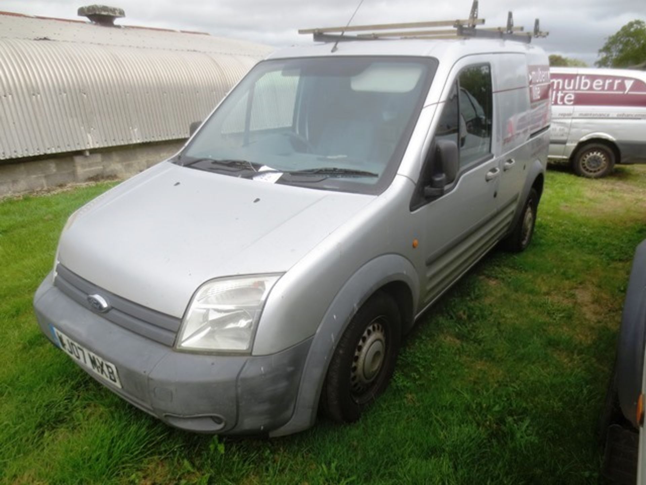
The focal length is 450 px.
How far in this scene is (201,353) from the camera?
1.77 m

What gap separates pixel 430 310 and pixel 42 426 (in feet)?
8.23

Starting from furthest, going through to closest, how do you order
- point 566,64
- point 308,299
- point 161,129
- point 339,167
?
1. point 566,64
2. point 161,129
3. point 339,167
4. point 308,299

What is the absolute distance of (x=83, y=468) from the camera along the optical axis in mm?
2062

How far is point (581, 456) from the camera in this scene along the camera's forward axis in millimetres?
2186

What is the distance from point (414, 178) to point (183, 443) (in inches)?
70.0

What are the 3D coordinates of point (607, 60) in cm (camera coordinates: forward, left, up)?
(5503, -3503, 2241)

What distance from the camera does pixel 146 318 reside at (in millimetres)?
1865

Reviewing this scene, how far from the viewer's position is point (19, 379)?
8.63 ft

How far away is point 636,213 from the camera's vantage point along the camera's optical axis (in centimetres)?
658

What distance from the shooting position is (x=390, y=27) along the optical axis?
351cm

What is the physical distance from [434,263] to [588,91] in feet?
26.7

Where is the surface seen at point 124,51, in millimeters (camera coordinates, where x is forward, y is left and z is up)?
(8930, 3952, 3811)

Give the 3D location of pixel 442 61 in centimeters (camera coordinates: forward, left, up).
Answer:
(263, -70, 106)

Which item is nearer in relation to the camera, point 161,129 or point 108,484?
point 108,484

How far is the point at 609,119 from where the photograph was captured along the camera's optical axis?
872cm

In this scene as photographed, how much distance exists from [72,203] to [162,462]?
5207mm

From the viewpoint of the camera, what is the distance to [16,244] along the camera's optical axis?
481 centimetres

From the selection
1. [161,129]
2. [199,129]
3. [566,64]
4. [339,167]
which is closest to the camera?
[339,167]

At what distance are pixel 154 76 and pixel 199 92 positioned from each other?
1028mm

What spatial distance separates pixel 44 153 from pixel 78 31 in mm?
3860

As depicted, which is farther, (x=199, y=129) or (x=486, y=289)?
(x=486, y=289)

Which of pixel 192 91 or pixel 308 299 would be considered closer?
pixel 308 299
